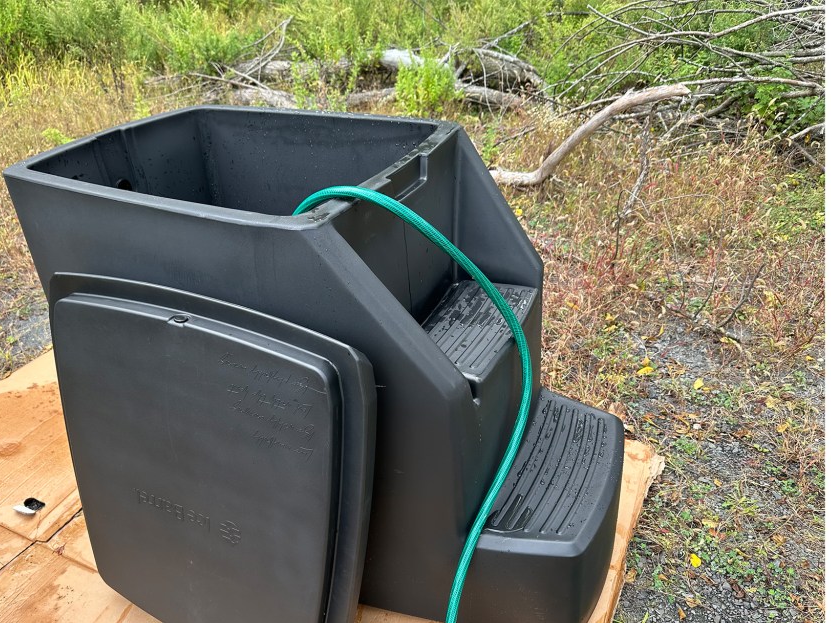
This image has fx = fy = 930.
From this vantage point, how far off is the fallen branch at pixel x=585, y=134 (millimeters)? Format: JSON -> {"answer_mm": 4003}
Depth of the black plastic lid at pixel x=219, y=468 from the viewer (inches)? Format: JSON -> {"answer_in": 70.2}
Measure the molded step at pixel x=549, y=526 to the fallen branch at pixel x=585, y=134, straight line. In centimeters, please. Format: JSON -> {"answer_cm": 251.2}
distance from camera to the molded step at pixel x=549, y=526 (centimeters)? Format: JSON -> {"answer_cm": 191.0}
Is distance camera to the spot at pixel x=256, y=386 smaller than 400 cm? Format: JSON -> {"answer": true}
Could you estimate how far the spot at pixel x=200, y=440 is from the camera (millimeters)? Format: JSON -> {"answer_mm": 1785}
